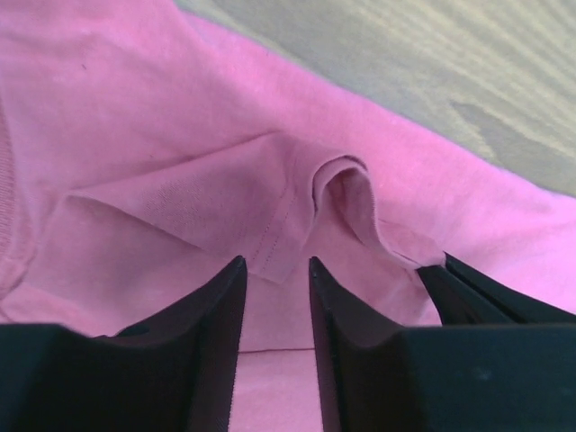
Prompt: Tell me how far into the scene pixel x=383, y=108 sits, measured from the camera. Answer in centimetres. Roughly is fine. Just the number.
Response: 18

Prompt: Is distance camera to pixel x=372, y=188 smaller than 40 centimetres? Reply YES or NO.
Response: YES

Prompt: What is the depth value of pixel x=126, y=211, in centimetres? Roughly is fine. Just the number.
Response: 13

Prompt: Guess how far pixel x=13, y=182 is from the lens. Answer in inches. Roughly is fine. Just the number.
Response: 6

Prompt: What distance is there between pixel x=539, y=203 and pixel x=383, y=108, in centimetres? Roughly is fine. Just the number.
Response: 14

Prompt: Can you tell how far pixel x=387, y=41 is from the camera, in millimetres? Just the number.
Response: 179

